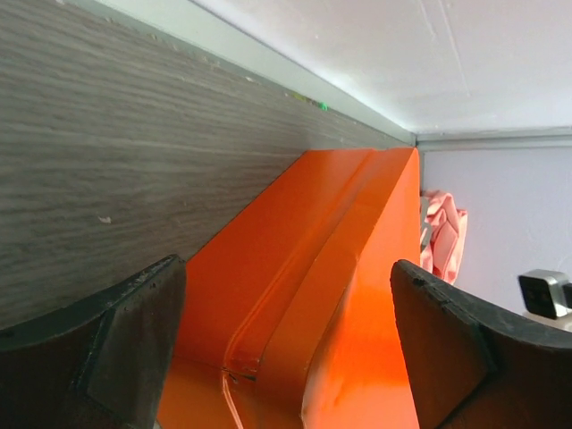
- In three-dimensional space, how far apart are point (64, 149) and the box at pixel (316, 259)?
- 9.9 cm
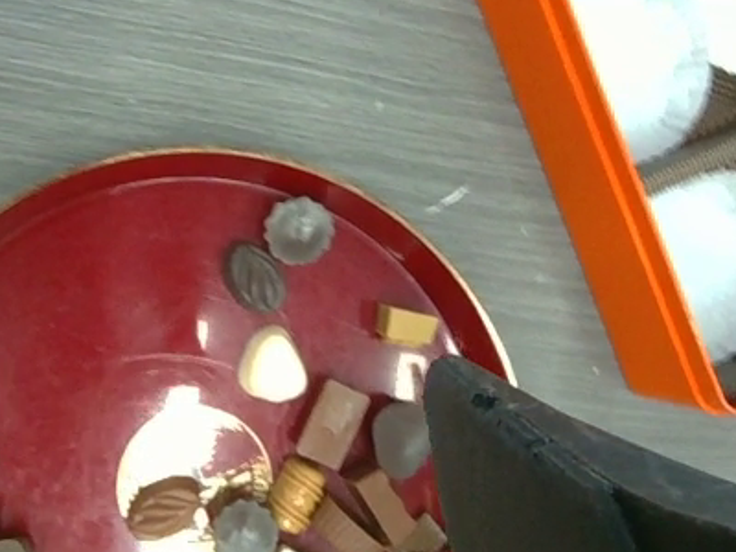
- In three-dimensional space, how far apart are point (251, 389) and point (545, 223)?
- 16.9 cm
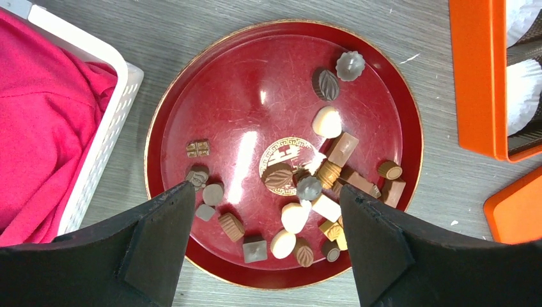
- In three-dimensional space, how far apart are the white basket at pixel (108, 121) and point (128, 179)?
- 11.5 cm
